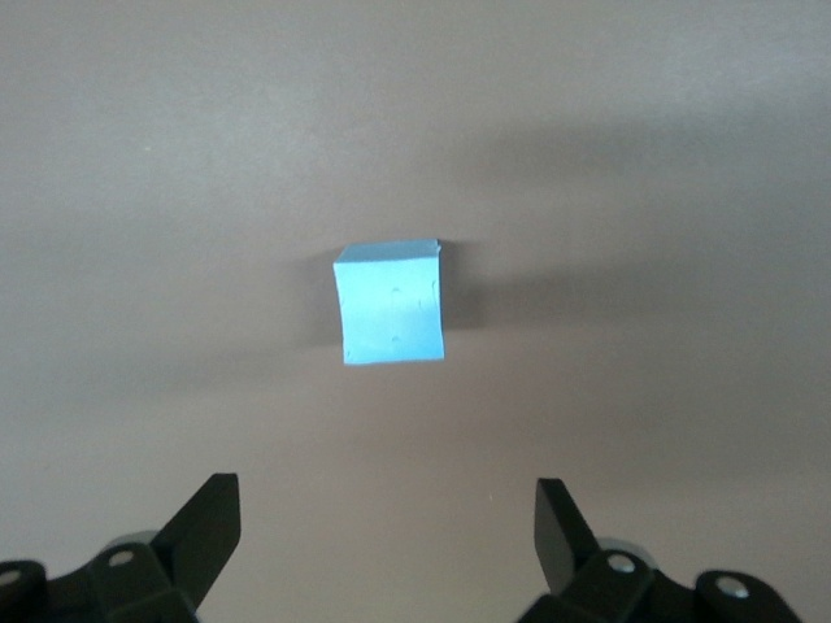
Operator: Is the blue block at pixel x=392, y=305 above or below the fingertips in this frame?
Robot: The blue block at pixel x=392, y=305 appears above the fingertips in the frame.
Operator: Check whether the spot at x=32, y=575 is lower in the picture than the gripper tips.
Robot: Yes.
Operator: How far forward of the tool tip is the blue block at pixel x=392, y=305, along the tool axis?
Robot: Something like 12.5 centimetres.
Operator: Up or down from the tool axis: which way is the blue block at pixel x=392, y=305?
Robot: It's up.
